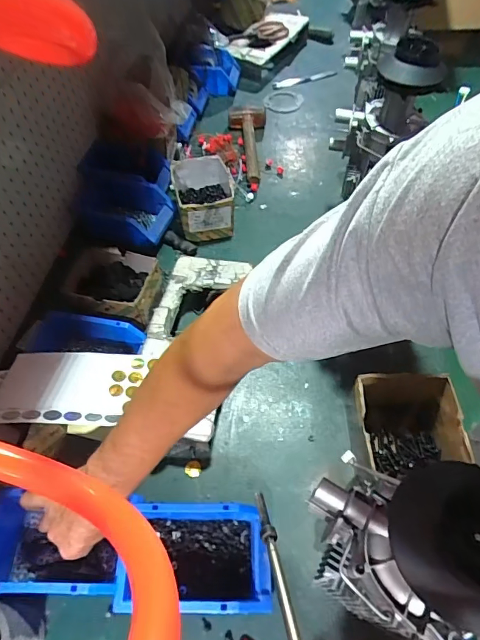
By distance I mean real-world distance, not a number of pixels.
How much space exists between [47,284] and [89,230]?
0.233m

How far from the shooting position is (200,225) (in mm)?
864

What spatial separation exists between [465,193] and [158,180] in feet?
2.858

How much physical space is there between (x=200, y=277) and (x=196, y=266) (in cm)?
2.6

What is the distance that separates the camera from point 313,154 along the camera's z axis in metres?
1.058

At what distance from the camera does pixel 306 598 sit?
53.8cm

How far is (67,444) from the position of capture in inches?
25.79

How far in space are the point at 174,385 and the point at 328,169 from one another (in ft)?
2.609

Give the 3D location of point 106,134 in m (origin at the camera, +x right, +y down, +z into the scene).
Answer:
(-0.282, -0.393, 0.894)

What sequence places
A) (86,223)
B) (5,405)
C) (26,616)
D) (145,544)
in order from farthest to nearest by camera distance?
(86,223) → (5,405) → (26,616) → (145,544)

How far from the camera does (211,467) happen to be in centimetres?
63.0

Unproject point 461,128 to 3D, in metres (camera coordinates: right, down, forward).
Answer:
(0.103, -0.089, 0.197)

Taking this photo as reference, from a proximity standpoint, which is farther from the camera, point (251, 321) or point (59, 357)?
point (59, 357)

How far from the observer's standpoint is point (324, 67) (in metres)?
1.333

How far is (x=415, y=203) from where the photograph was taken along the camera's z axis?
207 mm

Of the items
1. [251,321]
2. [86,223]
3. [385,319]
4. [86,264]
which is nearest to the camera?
[385,319]

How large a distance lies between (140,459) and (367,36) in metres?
0.996

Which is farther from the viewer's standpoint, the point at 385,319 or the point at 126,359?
the point at 126,359

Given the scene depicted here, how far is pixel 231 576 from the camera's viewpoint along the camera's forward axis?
1.750 feet

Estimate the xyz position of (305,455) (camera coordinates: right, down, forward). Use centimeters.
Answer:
(9.9, 20.3, 63.6)

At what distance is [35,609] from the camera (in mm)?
519

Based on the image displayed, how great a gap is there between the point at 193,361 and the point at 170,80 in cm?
79.3

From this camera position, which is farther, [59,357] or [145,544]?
[59,357]
